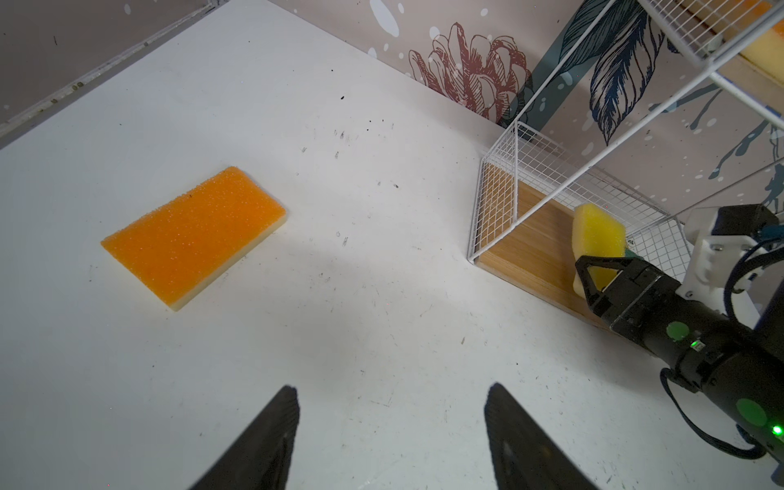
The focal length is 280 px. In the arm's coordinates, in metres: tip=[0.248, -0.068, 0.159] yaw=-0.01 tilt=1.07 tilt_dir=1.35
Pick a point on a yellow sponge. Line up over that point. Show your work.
Yellow sponge: at (597, 232)
Going straight down, the gripper lands at: (317, 414)
Offset right in the picture ≈ 0.320 m
Offset up in the picture ≈ 0.187 m
Picture right, in the arm's axes = (cos(yaw), sin(yaw)) = (cos(-0.01), sin(-0.01)) = (1.000, -0.010)
Picture up, in the arm's axes = (-sin(yaw), cos(yaw)) = (0.010, 1.000)
Move = offset right × picture right + offset up × picture up = 0.320 × (1.000, -0.010) + 0.187 × (0.010, 1.000) = (0.322, 0.184) m
New position = tip + move = (0.248, -0.068) + (0.322, 0.184) = (0.570, 0.116) m
Distance to move = √(0.322² + 0.184²) = 0.371 m
Lined up before the move (within 0.02 m)? 0.371 ≥ 0.02, so no
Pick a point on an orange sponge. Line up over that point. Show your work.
Orange sponge: at (181, 246)
Going straight down, the gripper lands at: (317, 414)
Offset right in the picture ≈ -0.124 m
Offset up in the picture ≈ 0.106 m
Picture right, in the arm's axes = (cos(yaw), sin(yaw)) = (cos(-0.01), sin(-0.01)) = (1.000, -0.010)
Picture up, in the arm's axes = (-sin(yaw), cos(yaw)) = (0.010, 1.000)
Move = offset right × picture right + offset up × picture up = -0.124 × (1.000, -0.010) + 0.106 × (0.010, 1.000) = (-0.123, 0.107) m
New position = tip + move = (0.248, -0.068) + (-0.123, 0.107) = (0.125, 0.039) m
Distance to move = √((-0.123)² + 0.107²) = 0.163 m
Lined up before the move (within 0.02 m)? 0.163 ≥ 0.02, so no
